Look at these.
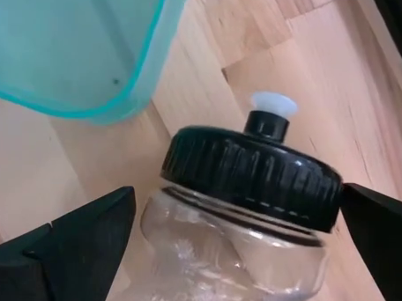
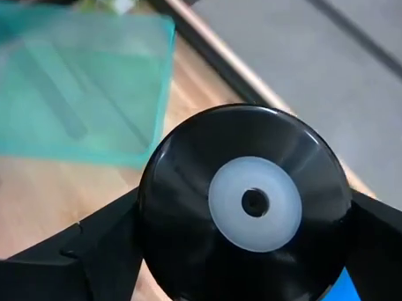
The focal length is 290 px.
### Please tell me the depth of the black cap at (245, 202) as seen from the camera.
83 mm.

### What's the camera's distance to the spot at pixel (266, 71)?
1408 mm.

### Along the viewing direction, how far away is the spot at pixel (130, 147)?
374 mm.

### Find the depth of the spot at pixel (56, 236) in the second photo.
69 mm.

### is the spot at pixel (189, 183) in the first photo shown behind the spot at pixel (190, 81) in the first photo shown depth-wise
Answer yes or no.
No.

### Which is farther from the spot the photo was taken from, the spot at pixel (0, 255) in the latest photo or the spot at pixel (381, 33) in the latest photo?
The spot at pixel (381, 33) in the latest photo.

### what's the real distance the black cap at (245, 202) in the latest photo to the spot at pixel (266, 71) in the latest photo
1421 mm.

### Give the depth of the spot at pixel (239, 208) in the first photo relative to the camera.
92 mm.

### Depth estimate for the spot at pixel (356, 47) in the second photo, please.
1461 mm.

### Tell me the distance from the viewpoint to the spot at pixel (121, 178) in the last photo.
358 mm.

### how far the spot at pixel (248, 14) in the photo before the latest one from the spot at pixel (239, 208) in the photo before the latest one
109 mm.

